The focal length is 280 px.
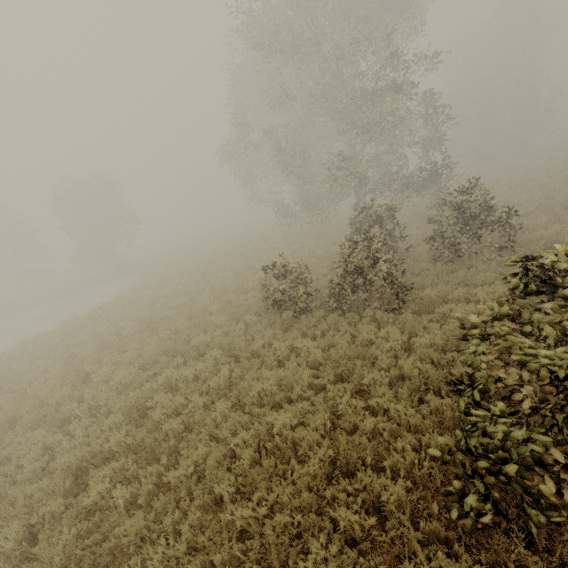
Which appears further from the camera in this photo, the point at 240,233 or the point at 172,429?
the point at 240,233

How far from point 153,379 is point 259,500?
5.87 m

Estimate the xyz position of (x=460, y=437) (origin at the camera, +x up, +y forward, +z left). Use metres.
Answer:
(-1.82, 3.35, -2.08)

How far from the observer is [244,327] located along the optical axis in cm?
1107

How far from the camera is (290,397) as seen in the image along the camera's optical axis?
6.79m

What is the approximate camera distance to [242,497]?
193 inches

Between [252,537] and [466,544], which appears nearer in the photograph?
[466,544]

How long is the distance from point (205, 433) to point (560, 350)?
613 centimetres

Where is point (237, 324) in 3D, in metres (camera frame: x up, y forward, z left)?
(-1.64, 11.52, 1.89)

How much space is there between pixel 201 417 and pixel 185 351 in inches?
145

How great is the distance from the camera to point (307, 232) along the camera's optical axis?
1035 inches

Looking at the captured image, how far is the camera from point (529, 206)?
609 inches

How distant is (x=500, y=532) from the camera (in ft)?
11.4

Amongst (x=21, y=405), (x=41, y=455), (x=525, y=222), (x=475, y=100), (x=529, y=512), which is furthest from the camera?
(x=475, y=100)

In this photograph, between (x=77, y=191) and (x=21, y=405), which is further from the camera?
(x=77, y=191)

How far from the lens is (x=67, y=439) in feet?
24.5

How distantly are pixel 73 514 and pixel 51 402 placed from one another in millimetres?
4870

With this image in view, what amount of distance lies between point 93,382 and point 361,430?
29.9 feet

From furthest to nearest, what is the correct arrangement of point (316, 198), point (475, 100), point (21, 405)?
point (475, 100)
point (316, 198)
point (21, 405)

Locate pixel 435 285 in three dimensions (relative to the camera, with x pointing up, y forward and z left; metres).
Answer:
(-0.05, 9.76, -5.20)

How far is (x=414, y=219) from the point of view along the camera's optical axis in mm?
19250

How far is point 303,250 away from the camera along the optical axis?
18688mm
